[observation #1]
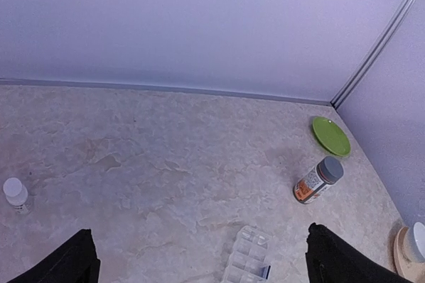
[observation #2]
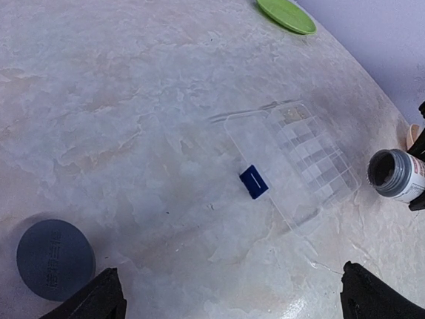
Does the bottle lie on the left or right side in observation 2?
right
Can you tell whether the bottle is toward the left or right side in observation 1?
left
